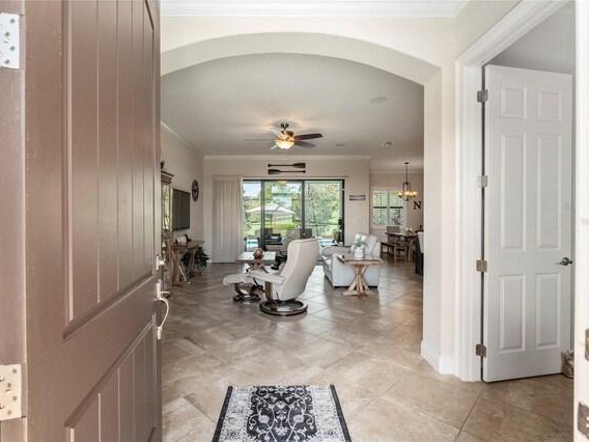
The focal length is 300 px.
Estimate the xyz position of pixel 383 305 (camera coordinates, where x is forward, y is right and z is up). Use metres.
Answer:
(4.31, 1.26, -1.21)

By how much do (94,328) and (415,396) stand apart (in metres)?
2.15

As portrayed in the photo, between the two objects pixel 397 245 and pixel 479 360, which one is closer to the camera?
pixel 479 360

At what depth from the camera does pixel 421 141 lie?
6.49 metres

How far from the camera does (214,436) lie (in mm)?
1715

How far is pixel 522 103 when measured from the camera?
231cm

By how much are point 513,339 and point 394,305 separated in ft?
6.60

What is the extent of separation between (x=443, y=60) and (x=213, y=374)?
310 centimetres

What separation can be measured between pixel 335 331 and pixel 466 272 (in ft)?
5.09

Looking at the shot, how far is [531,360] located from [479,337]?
47 centimetres

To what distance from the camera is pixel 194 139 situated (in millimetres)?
6268

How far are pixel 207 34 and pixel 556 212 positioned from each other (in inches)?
117

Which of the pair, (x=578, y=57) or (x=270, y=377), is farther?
(x=270, y=377)

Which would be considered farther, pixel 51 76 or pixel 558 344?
pixel 558 344

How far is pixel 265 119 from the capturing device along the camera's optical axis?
5026 mm

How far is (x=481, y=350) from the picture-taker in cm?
234

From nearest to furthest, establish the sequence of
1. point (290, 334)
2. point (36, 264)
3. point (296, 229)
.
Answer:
1. point (36, 264)
2. point (290, 334)
3. point (296, 229)

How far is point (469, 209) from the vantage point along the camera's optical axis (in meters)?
2.31

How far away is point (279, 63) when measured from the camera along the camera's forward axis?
3220 millimetres

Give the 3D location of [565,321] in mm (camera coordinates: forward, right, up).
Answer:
(2425, 2137, -789)

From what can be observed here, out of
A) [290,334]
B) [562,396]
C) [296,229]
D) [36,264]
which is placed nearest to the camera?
[36,264]

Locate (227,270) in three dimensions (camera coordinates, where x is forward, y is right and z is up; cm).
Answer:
(693, -157, -115)

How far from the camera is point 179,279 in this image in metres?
5.58
